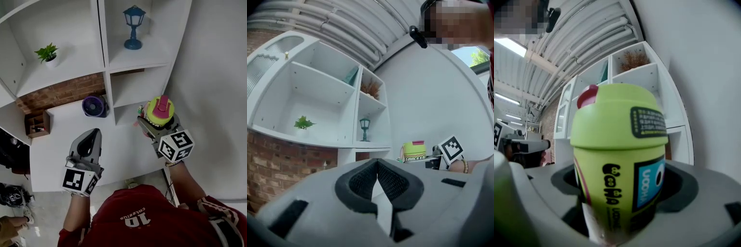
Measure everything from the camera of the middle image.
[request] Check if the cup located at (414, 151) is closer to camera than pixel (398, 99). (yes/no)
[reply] yes
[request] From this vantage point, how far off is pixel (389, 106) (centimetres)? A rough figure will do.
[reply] ~84 centimetres
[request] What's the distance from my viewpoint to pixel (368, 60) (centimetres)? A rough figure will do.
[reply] ~97 centimetres
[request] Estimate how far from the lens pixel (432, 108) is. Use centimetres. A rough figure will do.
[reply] ~47 centimetres
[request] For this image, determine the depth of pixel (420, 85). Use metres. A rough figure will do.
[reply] ~0.57 metres
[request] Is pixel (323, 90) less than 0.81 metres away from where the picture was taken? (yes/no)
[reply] yes
